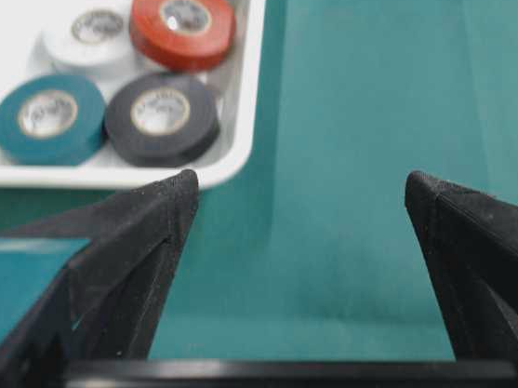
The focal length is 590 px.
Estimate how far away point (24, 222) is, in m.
0.360
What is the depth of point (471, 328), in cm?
12.6
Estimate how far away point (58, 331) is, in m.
0.091
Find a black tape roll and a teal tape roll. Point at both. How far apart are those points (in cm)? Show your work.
Black tape roll: pixel (162, 123), depth ~ 39.7 cm
Teal tape roll: pixel (50, 118), depth ~ 40.1 cm
Difference in the image plane ~ 7.7 cm
Depth difference = 40.1 - 39.7 = 0.4 cm
Total distance = sqrt(difference in the image plane**2 + depth difference**2) = sqrt(7.7**2 + 0.4**2) = 7.7 cm
